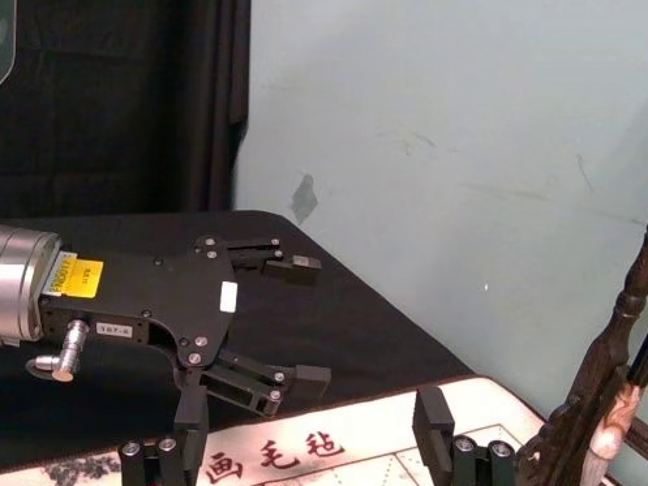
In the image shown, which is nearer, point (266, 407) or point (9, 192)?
point (266, 407)

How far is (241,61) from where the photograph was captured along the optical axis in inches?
33.78

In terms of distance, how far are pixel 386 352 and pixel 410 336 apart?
4.4cm

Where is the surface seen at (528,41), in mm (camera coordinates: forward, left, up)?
(431, -167, 166)

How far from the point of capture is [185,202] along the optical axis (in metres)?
0.91

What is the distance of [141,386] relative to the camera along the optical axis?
387 millimetres

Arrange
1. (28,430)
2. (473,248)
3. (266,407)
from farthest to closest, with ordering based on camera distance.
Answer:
(473,248), (28,430), (266,407)

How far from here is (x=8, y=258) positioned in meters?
0.23

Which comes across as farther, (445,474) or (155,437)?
(155,437)

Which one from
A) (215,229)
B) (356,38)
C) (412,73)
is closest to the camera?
(412,73)

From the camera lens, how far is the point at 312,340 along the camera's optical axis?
1.597 ft

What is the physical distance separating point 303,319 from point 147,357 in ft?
0.53

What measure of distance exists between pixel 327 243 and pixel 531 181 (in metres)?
0.32

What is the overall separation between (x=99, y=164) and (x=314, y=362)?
582 millimetres

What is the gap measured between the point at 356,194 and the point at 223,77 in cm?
37.0

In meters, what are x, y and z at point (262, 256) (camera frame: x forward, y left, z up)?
(0.308, 0.037, -0.008)

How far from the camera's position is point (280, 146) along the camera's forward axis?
0.80 meters

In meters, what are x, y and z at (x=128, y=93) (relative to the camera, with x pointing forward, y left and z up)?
(0.819, 0.321, 0.247)

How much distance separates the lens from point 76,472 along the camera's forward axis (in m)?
0.31

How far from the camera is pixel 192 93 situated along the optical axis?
0.85 m

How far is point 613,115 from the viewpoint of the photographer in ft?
1.24

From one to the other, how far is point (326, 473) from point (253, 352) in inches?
5.54
